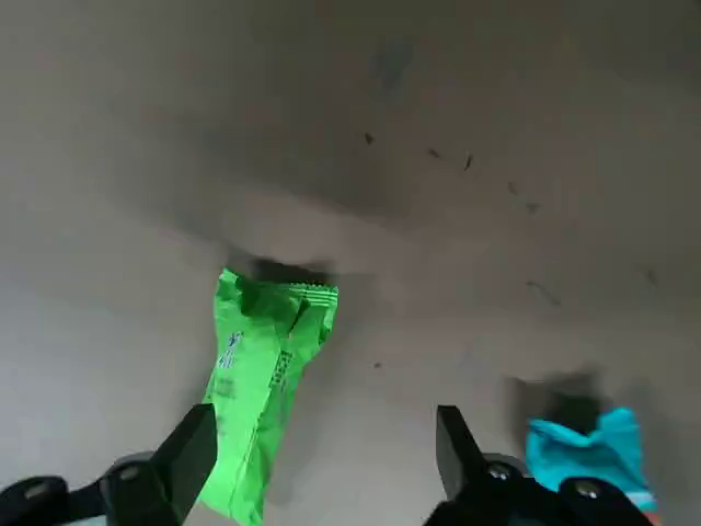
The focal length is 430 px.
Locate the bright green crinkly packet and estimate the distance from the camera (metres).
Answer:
[263, 406], 0.181 metres

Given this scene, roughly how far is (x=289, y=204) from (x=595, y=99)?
0.573ft

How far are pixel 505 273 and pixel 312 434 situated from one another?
0.132 m

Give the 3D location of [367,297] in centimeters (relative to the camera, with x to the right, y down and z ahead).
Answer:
(0.8, 1.7, 22.4)

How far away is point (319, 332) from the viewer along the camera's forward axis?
196mm

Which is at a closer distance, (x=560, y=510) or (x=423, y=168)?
(x=560, y=510)

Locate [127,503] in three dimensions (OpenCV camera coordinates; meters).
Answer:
(-0.046, 0.049, 0.086)

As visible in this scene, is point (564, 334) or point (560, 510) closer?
point (560, 510)

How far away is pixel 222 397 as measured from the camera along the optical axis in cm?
18.5

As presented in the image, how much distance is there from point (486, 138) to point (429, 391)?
138 millimetres

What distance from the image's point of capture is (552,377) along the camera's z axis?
22.4 centimetres

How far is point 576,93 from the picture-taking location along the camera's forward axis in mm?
228

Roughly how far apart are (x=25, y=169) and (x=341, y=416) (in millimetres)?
211

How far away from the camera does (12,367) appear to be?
21.9 cm

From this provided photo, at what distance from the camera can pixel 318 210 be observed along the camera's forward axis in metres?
0.224

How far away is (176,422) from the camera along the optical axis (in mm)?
220

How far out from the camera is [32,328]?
22.0 cm
